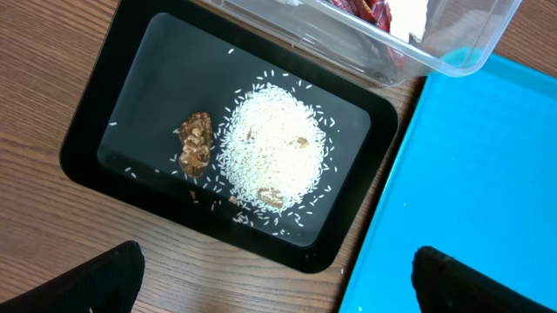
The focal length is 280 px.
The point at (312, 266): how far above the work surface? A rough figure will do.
2 centimeters.
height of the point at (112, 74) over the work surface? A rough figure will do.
2 centimeters.
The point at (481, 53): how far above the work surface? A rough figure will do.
10 centimeters.
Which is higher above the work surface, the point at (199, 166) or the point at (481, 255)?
The point at (199, 166).
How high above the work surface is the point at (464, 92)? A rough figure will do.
0 centimeters.
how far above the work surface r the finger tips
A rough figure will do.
21 centimeters.
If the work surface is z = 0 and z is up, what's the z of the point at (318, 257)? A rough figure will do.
2 centimeters.
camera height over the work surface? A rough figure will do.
30 centimeters.
